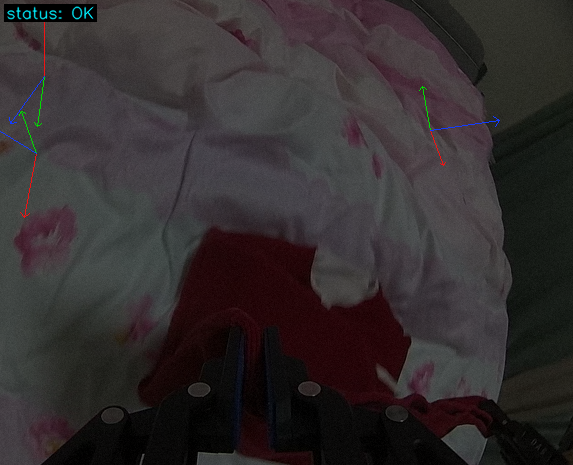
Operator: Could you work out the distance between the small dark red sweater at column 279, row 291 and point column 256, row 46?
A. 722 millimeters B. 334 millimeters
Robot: B.
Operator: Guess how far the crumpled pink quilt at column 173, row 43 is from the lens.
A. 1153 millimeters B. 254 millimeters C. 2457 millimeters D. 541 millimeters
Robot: B.
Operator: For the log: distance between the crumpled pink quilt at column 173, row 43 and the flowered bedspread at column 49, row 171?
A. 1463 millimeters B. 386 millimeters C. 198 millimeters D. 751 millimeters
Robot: C.
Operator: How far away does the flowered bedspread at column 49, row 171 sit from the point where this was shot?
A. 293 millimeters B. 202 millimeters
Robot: B.
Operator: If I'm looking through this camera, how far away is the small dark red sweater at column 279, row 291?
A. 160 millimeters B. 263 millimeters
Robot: B.
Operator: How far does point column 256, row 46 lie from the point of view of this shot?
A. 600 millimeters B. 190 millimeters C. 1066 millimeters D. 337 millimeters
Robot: D.
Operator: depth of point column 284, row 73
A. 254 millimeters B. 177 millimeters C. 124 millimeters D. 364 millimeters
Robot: D.
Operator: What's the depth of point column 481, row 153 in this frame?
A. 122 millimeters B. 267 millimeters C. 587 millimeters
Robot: C.
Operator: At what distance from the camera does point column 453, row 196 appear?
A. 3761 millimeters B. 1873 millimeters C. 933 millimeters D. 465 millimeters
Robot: D.
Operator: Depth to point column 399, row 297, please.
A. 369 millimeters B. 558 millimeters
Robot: A.
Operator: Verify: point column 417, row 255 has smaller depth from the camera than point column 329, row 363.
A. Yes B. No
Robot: B.
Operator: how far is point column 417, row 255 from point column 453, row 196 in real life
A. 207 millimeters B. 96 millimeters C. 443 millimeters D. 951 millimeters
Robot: A.
